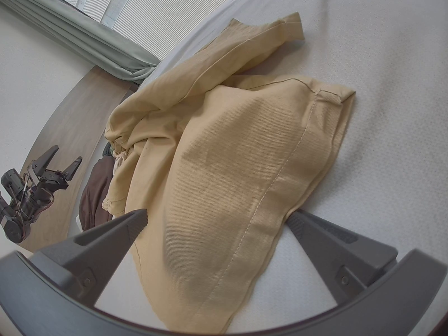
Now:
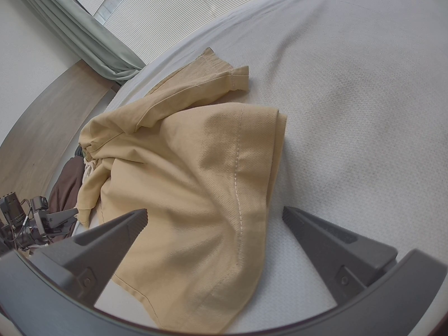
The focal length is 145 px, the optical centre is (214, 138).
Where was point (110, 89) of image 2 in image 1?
[129, 90]
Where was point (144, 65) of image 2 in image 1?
[160, 60]
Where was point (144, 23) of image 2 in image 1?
[153, 19]
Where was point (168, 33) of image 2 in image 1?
[178, 25]
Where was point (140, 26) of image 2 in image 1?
[149, 23]
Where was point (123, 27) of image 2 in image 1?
[132, 27]
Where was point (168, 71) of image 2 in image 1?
[190, 55]
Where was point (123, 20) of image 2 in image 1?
[130, 20]
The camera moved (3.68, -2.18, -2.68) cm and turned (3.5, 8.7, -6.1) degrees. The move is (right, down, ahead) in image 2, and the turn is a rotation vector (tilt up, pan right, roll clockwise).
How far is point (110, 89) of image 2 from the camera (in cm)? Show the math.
Match in image 1: (129, 90)
Lens distortion: too large to triangulate
Estimated depth ≈ 109.7 cm
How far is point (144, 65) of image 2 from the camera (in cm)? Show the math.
Match in image 1: (160, 60)
Lens distortion: too large to triangulate
Estimated depth ≈ 112.3 cm
